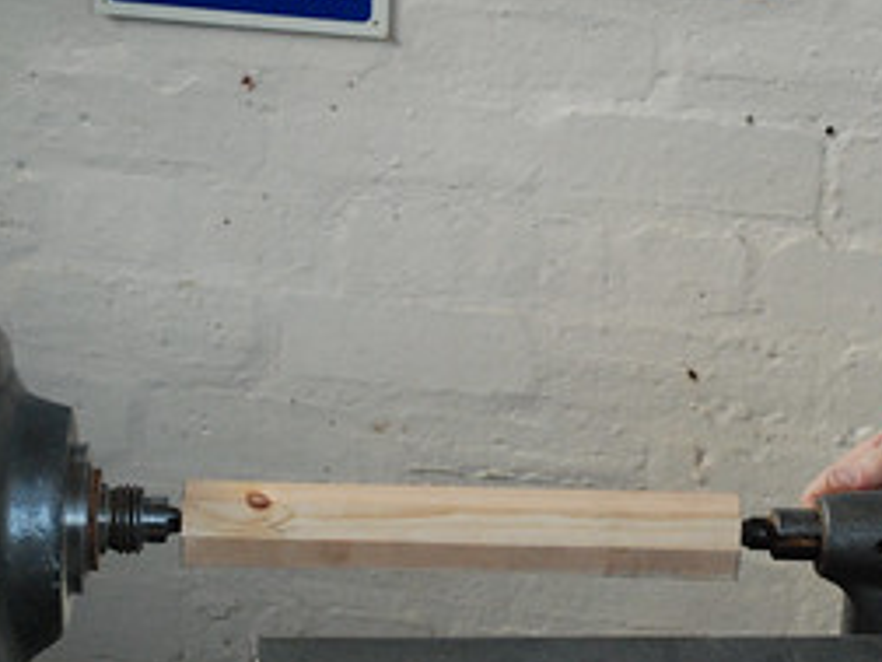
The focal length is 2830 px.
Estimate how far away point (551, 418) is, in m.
2.161
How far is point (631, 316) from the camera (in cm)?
214.1
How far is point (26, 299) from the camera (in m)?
2.166
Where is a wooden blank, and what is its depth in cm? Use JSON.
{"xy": [456, 530], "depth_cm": 155.0}
